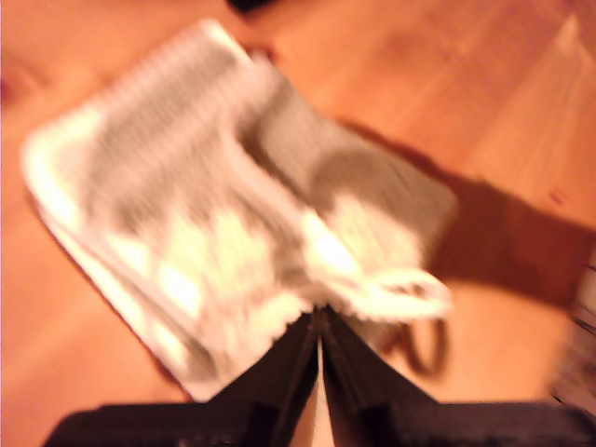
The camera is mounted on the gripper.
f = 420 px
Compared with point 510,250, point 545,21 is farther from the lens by 12.5 centimeters.
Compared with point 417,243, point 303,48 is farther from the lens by 6.3 centimeters.
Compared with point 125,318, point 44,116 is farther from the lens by 4.6 centimeters.
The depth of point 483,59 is 31.5 centimeters.
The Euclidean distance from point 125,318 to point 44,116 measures 12.3 centimeters.
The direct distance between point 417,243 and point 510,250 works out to 5.4 centimeters.
